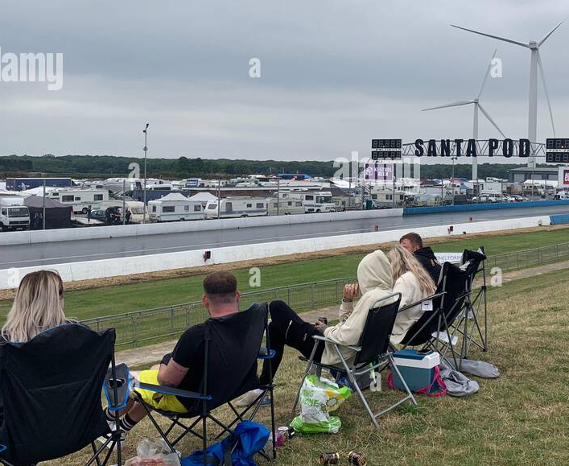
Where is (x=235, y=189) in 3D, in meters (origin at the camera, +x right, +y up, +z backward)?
(-4.59, 4.20, -67.25)

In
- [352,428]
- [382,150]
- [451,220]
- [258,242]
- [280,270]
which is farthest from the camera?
[382,150]

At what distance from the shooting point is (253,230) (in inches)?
2038

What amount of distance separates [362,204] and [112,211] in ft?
87.8

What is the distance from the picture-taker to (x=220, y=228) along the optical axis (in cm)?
5265

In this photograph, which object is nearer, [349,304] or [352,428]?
[352,428]

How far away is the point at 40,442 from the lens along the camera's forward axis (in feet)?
13.3

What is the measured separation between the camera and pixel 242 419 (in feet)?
17.0

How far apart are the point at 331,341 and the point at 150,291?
2349cm

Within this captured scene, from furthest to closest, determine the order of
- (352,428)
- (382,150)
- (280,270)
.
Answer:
(382,150)
(280,270)
(352,428)

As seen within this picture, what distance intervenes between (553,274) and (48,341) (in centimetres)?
2431

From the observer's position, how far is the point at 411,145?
7011 cm

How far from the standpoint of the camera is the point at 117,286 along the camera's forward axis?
1174 inches

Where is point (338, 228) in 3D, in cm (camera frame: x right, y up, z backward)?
(418, 37, -5284)

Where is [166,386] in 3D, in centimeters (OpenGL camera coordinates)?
(-78, -103, -481)

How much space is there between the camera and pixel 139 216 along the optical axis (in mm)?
57709

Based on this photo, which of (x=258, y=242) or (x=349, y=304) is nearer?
(x=349, y=304)

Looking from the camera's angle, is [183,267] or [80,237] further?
[80,237]

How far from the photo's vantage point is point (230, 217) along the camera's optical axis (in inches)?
2310

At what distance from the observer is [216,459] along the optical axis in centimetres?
481

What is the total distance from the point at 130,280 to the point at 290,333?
26366 millimetres

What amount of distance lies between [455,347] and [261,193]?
58.2m

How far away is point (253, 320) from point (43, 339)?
145 cm
